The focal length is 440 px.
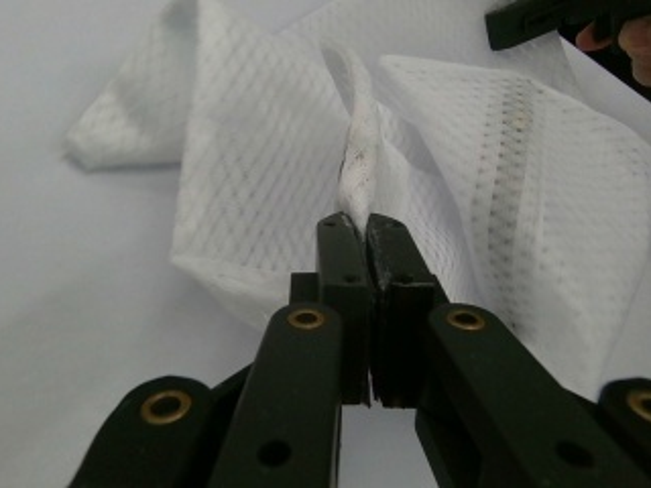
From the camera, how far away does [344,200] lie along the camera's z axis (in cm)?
14.7

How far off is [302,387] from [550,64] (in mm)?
302

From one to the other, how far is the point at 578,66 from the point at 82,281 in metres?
0.428

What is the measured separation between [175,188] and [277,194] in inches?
1.90

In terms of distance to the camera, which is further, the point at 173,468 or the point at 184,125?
the point at 184,125

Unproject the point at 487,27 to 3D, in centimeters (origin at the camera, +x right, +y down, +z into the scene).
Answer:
(9.8, -13.2, 27.0)

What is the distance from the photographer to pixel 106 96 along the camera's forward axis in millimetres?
184

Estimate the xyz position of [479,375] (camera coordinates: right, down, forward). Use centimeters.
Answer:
(2.2, 1.9, 6.3)

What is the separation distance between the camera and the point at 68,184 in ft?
0.558

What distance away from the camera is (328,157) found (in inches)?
7.17

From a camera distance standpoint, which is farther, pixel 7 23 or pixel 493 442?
pixel 7 23

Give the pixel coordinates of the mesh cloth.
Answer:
(289, 153)

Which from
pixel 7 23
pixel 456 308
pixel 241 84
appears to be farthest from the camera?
pixel 7 23

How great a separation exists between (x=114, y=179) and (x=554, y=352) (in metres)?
0.186

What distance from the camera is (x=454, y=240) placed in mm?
184

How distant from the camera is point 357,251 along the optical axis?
100mm

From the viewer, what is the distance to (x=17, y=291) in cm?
14.4

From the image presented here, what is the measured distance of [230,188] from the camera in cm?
16.3
